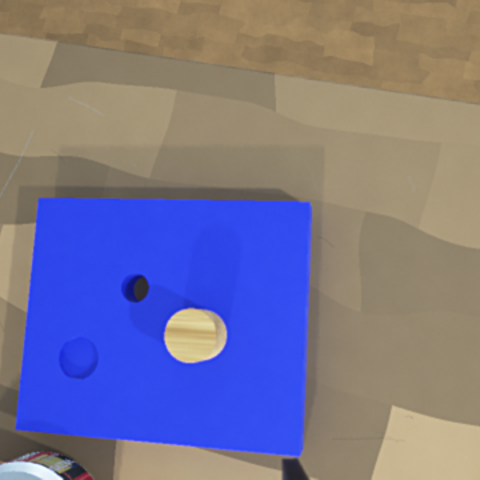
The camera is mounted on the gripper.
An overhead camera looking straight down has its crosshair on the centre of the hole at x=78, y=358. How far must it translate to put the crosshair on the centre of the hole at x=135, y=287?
0.05 meters.
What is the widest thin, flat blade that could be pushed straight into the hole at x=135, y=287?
0.02 meters.
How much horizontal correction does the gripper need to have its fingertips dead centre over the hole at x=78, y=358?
0.12 meters.
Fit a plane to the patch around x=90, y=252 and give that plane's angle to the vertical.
90 deg.
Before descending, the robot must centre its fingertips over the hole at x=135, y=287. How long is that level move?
0.10 meters.
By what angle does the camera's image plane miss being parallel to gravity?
76 deg.
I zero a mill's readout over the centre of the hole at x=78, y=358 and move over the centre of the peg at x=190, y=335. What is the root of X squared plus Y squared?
0.08 meters.
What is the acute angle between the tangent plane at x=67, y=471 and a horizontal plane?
90 deg.
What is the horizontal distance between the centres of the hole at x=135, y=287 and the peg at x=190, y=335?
0.05 meters.
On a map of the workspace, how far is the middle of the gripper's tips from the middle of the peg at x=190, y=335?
0.05 meters.
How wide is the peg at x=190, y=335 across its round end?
0.03 meters.
